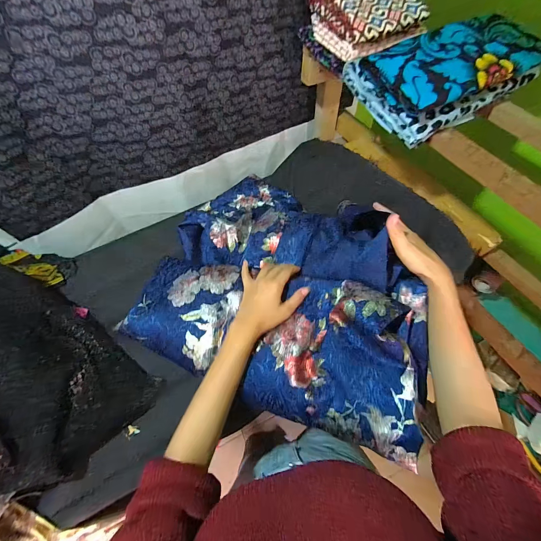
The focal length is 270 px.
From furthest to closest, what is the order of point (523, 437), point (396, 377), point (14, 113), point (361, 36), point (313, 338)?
point (523, 437) → point (14, 113) → point (361, 36) → point (313, 338) → point (396, 377)

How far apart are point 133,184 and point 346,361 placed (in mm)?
726

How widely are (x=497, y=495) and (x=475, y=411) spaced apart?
3.91 inches

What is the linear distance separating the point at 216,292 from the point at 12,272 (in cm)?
41.7

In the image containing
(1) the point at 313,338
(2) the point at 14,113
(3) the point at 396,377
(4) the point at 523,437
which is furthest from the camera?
(4) the point at 523,437

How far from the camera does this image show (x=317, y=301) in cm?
43.4

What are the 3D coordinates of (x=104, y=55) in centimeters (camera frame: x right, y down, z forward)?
(-31.8, -41.1, 51.6)

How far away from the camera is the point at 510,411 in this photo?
2.065ft

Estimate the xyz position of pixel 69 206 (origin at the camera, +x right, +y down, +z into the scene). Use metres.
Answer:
(-0.522, -0.166, 0.700)

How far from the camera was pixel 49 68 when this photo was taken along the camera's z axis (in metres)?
0.500

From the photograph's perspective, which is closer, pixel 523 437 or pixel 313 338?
pixel 313 338

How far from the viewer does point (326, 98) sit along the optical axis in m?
0.736

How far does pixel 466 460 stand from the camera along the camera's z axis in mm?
285

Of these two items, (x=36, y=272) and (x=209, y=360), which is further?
(x=36, y=272)

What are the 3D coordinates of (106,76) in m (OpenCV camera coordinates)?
(-0.329, -0.389, 0.542)

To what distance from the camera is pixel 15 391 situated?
15.19 inches

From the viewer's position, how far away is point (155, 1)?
0.491 m

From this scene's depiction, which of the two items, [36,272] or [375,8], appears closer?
[375,8]

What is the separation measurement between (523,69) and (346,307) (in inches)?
19.54

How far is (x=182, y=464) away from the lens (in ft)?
1.127

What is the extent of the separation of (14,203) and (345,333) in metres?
0.768

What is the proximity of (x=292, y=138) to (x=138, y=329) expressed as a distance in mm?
744

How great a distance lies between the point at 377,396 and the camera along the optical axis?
0.352 meters
